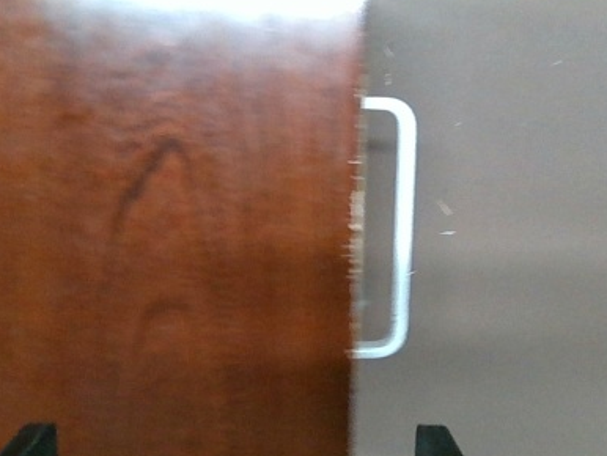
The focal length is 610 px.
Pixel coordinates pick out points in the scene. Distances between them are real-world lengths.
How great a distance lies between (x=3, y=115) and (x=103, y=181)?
6.4 centimetres

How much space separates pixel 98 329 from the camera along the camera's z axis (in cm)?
34.1

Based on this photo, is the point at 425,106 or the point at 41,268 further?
the point at 425,106

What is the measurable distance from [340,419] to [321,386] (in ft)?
0.075

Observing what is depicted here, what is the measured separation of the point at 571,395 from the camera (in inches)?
22.42

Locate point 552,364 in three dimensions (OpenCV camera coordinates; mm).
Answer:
(225, 123, 564)

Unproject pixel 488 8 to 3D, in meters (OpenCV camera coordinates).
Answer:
(0.152, -0.181, 0.503)

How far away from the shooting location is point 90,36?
12.15 inches

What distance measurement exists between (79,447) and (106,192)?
0.506 ft

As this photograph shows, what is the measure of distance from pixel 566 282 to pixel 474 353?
0.337 ft

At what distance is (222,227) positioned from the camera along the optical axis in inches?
12.94

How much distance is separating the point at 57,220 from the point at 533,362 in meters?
0.435

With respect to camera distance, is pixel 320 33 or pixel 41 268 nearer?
pixel 320 33

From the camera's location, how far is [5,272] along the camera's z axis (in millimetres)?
335

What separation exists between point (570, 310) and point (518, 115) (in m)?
0.180

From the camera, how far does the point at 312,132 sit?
0.318 m

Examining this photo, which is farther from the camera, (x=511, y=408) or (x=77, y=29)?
(x=511, y=408)

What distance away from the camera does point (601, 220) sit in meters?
0.537

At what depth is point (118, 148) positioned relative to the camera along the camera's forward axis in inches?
12.61

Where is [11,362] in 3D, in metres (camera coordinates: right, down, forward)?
(-0.169, 0.078, 0.346)

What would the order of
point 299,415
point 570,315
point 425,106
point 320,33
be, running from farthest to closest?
point 570,315, point 425,106, point 299,415, point 320,33

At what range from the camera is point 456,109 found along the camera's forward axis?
52.0 centimetres

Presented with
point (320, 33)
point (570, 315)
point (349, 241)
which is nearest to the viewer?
point (320, 33)
